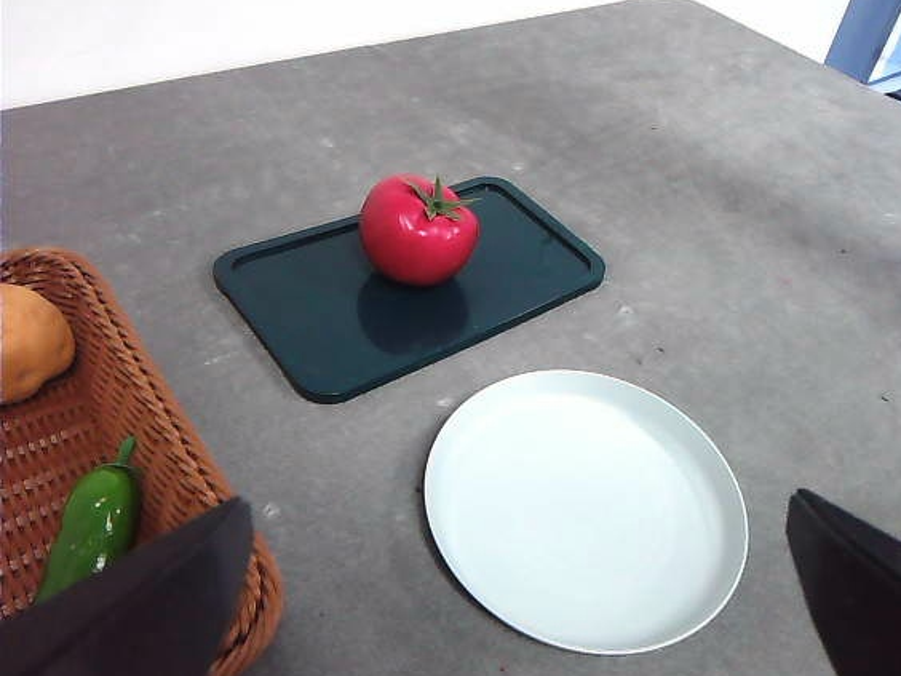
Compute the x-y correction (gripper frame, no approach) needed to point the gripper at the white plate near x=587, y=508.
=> right: 37 mm and down: 174 mm
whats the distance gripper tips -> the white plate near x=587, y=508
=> 317 mm
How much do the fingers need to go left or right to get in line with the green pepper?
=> left: 199 mm
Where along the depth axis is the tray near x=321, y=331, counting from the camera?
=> 500 mm
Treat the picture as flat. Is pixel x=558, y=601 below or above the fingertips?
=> below
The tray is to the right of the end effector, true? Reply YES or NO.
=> NO
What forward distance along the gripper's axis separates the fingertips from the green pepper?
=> 184 mm
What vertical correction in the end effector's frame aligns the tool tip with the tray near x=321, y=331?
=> down: 98 mm
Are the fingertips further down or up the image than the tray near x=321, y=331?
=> down
